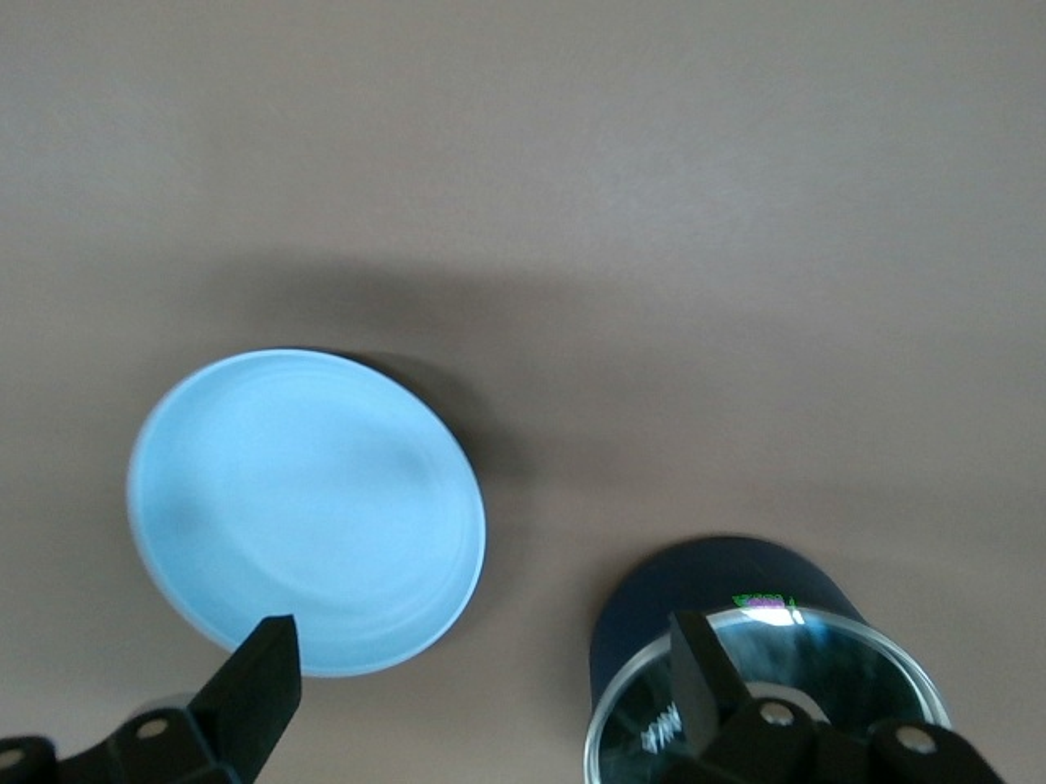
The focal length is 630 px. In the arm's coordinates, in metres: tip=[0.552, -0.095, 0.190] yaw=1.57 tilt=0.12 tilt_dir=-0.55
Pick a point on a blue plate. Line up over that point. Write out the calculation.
Blue plate: at (306, 508)
Spot straight below the gripper: (526, 424)
Gap right in the image ≈ -0.131 m
Gap up in the image ≈ -0.052 m
Image right, in the arm's axes = (cos(yaw), sin(yaw)) = (cos(1.57), sin(1.57)) = (0.001, 1.000)
Image up, in the arm's axes = (-sin(yaw), cos(yaw)) = (-1.000, 0.001)
Move = gap right × image right + gap up × image up = -0.131 × (0.001, 1.000) + (-0.052) × (-1.000, 0.001) = (0.052, -0.131) m
Target = tip + move = (0.552, -0.095) + (0.052, -0.131) = (0.604, -0.226) m
Length of the move = √(0.052² + (-0.131)²) = 0.141 m
Lined up to begin with (within 0.02 m)? 0.141 ≥ 0.02, so no
